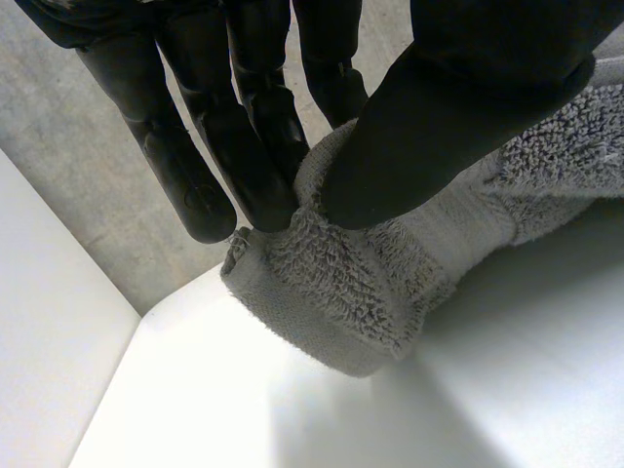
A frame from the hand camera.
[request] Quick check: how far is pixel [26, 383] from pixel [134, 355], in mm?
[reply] About 141 millimetres apart.
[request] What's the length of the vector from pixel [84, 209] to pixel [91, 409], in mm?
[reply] About 299 millimetres, straight-line.
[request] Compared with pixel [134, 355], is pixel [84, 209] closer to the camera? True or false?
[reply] False
